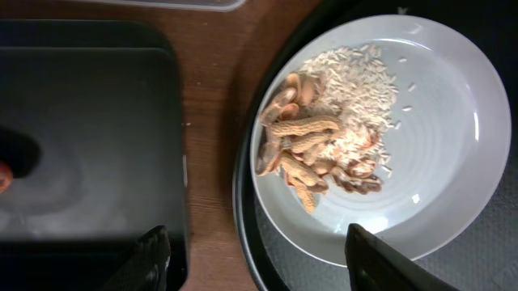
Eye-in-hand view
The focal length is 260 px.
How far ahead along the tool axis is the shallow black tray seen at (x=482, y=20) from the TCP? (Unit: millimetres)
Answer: The forward offset of the shallow black tray seen at (x=482, y=20) from the gripper's fingertips along the gripper's axis is 144mm.
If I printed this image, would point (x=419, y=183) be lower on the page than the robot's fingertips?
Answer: No.
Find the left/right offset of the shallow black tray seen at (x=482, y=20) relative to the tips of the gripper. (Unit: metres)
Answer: Measured left/right from the fingertips, the shallow black tray seen at (x=482, y=20) sits 0.165m to the right.
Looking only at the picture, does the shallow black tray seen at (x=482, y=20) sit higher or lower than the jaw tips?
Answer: In the picture, the shallow black tray seen at (x=482, y=20) appears higher than the jaw tips.
